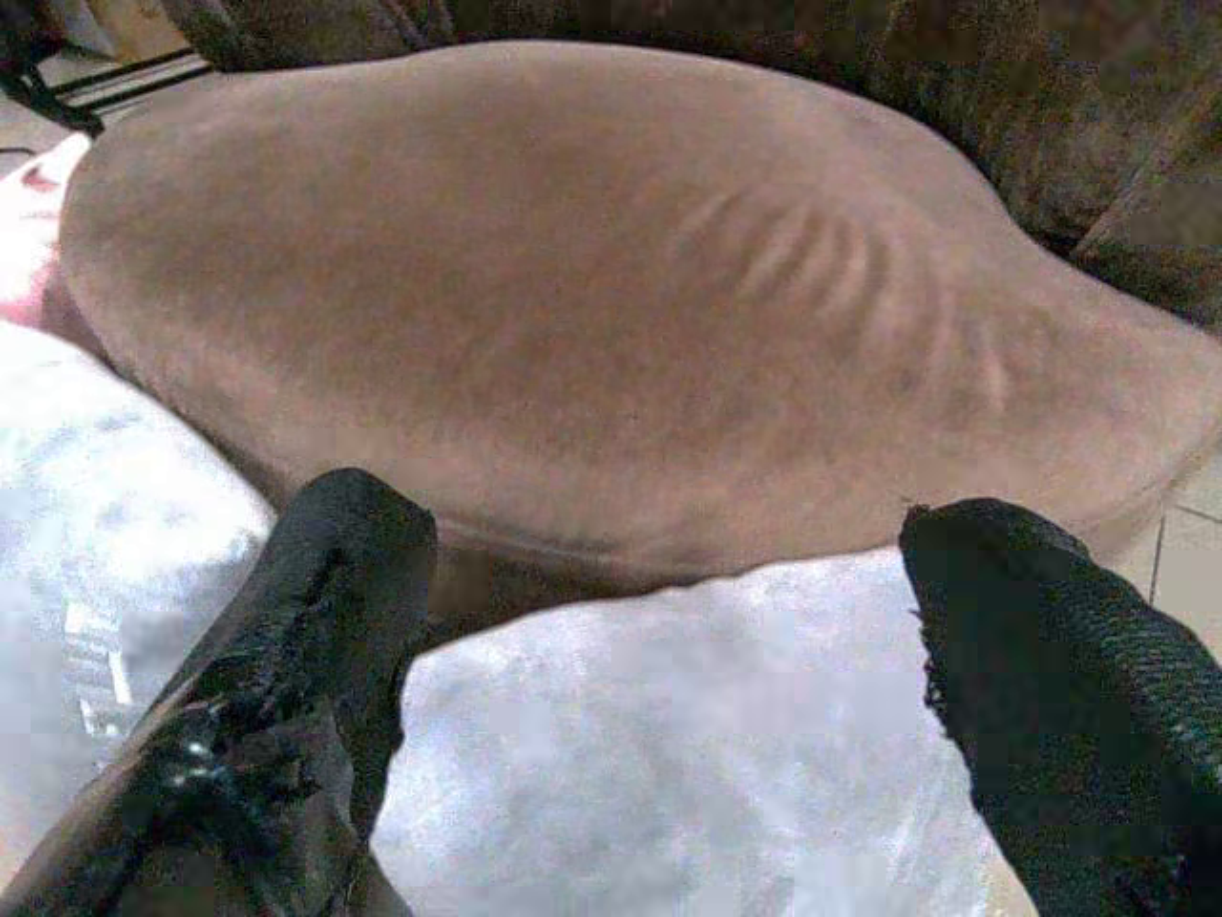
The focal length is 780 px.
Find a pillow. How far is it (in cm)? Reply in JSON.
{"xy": [669, 316], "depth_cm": 36.2}
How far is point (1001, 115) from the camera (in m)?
0.481
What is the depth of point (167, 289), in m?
0.418
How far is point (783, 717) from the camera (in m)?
0.247
